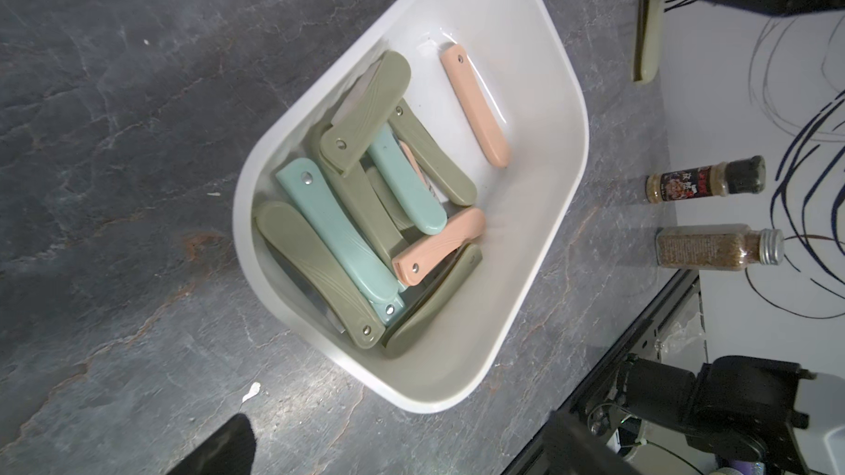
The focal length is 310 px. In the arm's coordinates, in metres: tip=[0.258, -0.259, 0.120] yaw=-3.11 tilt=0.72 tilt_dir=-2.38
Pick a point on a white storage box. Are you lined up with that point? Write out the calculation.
White storage box: at (482, 9)
Spot straight below the gripper: (296, 338)
Error right in the image: about 0.122 m
Error up in the image: about 0.209 m
Image right, in the arm's axes = (cos(yaw), sin(yaw)) = (cos(-3.11), sin(-3.11)) = (-1.000, -0.032)
Image up, in the arm's axes = (-sin(yaw), cos(yaw)) = (0.032, -1.000)
Move = error right * image right + error up * image up = 0.122 * (-1.000, -0.032) + 0.209 * (0.032, -1.000) = (-0.115, -0.213) m
Target = tip + move = (0.258, -0.259) + (-0.115, -0.213) = (0.143, -0.472) m
Length of the move = sqrt((-0.115)^2 + (-0.213)^2) = 0.242 m
Lined up (within 0.02 m)? 0.242 >= 0.02, so no
